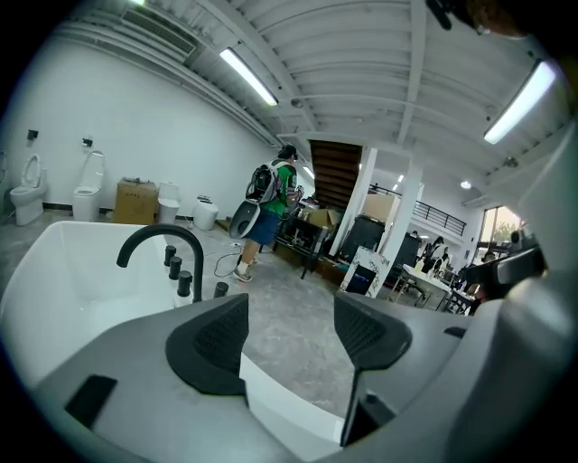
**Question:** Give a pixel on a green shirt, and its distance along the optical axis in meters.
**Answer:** x=281, y=193, 1.45 m

